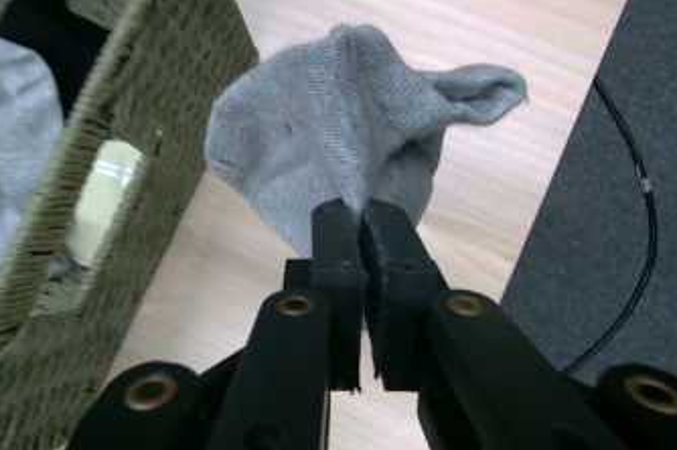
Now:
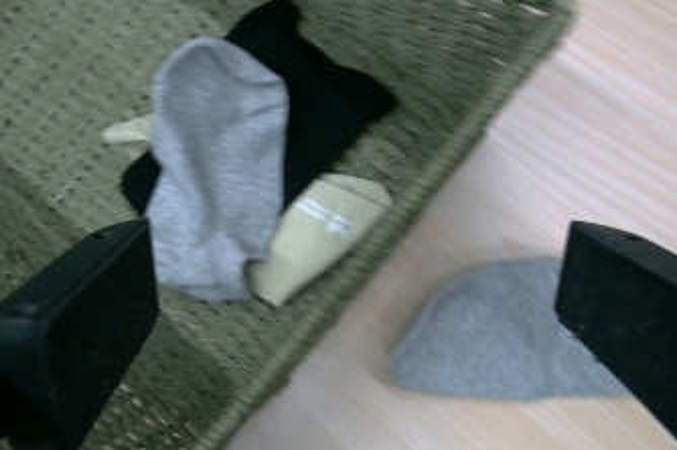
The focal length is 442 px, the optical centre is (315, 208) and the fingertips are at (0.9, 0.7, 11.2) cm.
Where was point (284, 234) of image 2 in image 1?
[85, 199]
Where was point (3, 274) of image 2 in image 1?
out of view
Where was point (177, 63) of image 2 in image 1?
out of view
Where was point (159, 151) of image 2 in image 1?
out of view
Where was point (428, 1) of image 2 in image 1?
out of view
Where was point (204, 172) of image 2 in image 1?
out of view
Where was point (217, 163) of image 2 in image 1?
out of view
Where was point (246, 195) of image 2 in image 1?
[29, 170]
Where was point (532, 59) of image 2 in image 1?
out of view
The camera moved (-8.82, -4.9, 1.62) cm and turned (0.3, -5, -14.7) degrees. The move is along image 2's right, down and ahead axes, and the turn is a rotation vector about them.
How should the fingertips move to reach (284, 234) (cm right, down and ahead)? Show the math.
Match in image 1: (85, 199)
Lens distortion: small
With the camera's turn undone = (85, 199) rotated by (-0.3, 5, 14.7) degrees = (141, 151)
Parallax in x = 141 - 284 = -143 px
Pixels from centre = 141 - 315 = -174 px
Depth = (focal length · move right - pixels from centre · move ahead) / parallax = (442 · (-8.82) - (-174) · 1.62) / (-143) = (-3898.44 - (-281.88)) / (-143) = -3616.56 / (-143) = 25.3 cm
Right of the camera = (x - centre x) · depth / focal length = (284 - 315) · 25.3 / 442 = -1.8 cm
Down from the camera = (y - centre y) · depth / focal length = (234 - 208) · 25.3 / 442 = 1.5 cm
From the fingertips = (right, down, depth) - fingertips = (-1.8, 1.5, 25.3) - (0.9, 0.7, 11.2) = (-2.7, 0.8, 14.1) cm
If I closed now, would that point be between the fingertips? no
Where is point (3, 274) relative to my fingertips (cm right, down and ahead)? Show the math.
Match in image 1: out of view, so can't triangulate
Depth by eye ≈ 26.3 cm
Right of the camera ≈ -18.8 cm
Down from the camera ≈ 4.0 cm
From the fingertips = (right, down, depth) - fingertips = (-18.8, 4.0, 26.3) - (0.9, 0.7, 11.2) = (-19.7, 3.3, 15.1) cm
If I closed now, would that point be between the fingertips? no
